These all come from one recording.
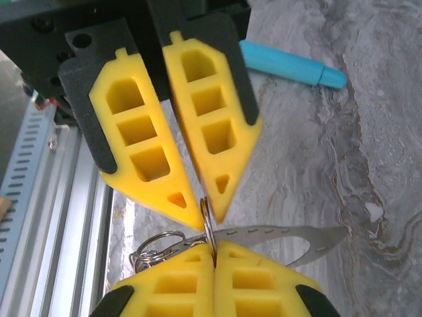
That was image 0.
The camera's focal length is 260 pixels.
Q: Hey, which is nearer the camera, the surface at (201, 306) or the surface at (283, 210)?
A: The surface at (201, 306)
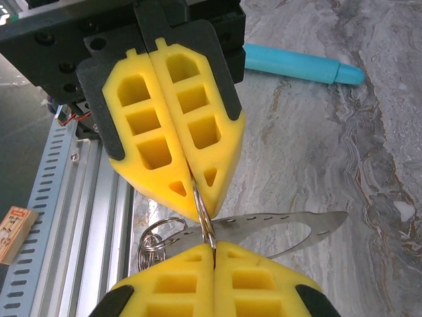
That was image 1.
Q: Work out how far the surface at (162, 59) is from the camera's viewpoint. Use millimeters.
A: 95mm
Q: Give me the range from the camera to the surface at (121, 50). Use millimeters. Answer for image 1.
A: 98mm
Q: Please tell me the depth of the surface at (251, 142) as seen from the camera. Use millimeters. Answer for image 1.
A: 333mm
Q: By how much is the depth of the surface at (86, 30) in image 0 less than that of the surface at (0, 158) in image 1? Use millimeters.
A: 286mm
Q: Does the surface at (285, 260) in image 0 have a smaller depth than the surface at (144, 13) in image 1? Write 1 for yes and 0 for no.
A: 0
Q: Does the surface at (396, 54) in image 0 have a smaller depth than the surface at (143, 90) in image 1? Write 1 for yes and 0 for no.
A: 0
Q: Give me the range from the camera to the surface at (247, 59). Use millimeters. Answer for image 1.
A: 375mm
